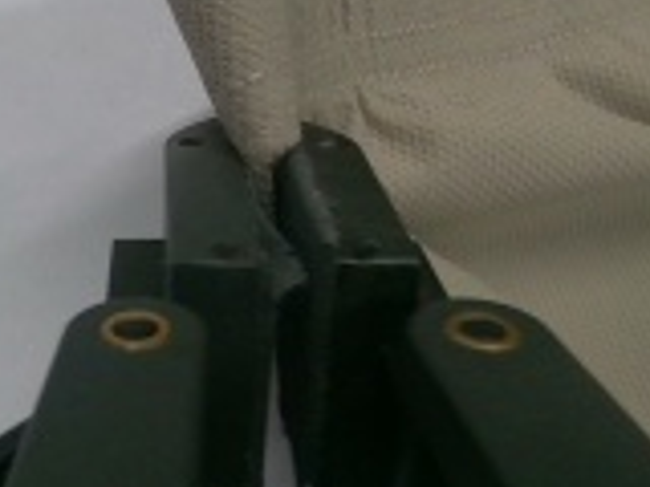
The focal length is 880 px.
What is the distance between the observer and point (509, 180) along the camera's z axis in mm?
166

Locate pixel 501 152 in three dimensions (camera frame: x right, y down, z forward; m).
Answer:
(0.031, -0.017, 0.167)

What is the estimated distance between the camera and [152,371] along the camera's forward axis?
0.248 ft

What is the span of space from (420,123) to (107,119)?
57 mm

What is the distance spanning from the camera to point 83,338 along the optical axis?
0.078 meters

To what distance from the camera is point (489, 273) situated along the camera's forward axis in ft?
0.558

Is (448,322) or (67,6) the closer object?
(448,322)

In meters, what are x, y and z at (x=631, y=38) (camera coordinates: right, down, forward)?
(0.062, -0.043, 0.193)

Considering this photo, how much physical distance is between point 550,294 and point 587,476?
0.339 ft

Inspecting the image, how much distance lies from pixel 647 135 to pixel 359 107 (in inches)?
2.26

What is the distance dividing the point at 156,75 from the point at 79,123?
1.8cm

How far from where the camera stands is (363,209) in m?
0.100

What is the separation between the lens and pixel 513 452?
72mm

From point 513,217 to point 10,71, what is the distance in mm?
95

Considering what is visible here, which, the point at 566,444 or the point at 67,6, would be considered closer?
the point at 566,444

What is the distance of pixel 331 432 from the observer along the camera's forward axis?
93 millimetres

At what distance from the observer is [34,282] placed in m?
0.133

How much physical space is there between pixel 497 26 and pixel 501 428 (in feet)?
0.400

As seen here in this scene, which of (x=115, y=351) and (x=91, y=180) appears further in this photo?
(x=91, y=180)

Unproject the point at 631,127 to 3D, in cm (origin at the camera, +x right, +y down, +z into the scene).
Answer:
(5.8, -2.3, 18.3)

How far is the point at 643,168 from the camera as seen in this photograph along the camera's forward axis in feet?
0.582
